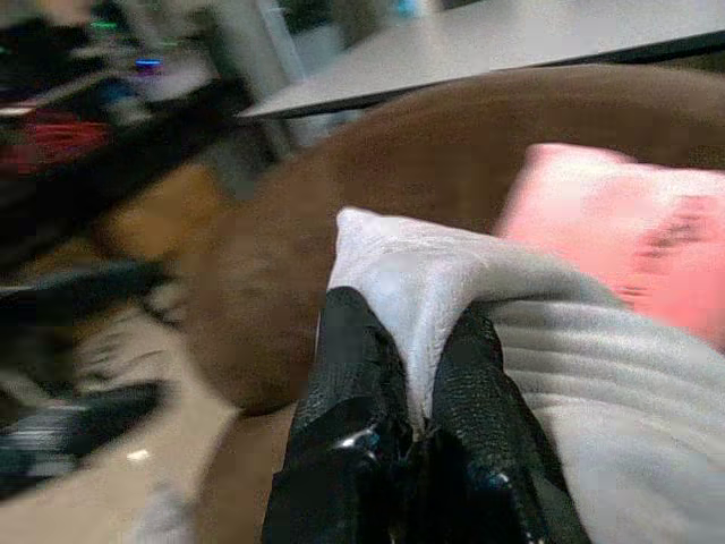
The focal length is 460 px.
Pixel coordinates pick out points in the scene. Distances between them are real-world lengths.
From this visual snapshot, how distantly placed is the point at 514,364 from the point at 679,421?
28 millimetres

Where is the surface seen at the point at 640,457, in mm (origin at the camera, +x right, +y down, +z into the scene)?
(38, 26, 65)

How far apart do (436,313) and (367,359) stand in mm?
15

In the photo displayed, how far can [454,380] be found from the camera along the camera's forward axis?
64mm

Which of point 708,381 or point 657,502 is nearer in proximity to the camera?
point 657,502

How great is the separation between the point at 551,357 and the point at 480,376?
36 mm

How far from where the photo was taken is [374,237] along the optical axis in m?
0.114

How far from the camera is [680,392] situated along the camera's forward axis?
0.270 feet

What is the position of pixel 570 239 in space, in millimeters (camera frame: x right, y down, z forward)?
(172, -25, 391)

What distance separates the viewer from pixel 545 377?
9.0 centimetres

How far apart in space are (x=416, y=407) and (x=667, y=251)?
331 millimetres

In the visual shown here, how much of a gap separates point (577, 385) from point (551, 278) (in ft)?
0.084

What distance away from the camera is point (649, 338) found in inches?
3.62

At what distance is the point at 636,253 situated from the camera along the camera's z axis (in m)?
0.341

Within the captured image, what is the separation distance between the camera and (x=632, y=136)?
0.461 m

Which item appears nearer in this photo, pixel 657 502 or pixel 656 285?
pixel 657 502

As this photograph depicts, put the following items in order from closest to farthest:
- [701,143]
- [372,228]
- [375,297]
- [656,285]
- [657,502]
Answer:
1. [657,502]
2. [375,297]
3. [372,228]
4. [656,285]
5. [701,143]

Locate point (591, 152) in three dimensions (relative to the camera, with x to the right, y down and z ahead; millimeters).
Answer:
(211, -109, 432)

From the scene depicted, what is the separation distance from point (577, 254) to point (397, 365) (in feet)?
1.167

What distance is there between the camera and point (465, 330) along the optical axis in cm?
7.3

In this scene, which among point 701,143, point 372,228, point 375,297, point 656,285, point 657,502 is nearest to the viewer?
point 657,502

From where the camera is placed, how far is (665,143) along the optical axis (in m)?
0.444

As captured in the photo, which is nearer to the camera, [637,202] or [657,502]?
[657,502]
